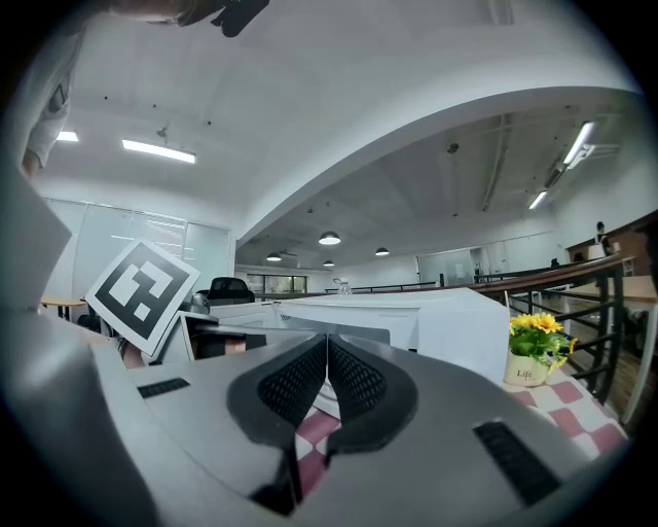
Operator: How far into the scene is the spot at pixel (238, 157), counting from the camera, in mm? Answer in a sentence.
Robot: Seen from the camera, the spot at pixel (238, 157) lies at a depth of 2106 millimeters.
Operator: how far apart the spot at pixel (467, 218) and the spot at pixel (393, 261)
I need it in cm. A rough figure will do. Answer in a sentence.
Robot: Going straight from the spot at pixel (467, 218) to the spot at pixel (393, 261) covers 269 centimeters.
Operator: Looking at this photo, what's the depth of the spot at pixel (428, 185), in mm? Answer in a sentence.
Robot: Looking through the camera, the spot at pixel (428, 185) is about 2845 millimeters away.
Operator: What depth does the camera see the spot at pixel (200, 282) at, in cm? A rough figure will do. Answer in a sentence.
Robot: Measured from the camera, the spot at pixel (200, 282) is 264 centimeters away.
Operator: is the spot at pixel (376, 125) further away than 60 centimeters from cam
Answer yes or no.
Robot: Yes
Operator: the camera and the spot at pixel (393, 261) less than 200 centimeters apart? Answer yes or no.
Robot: No
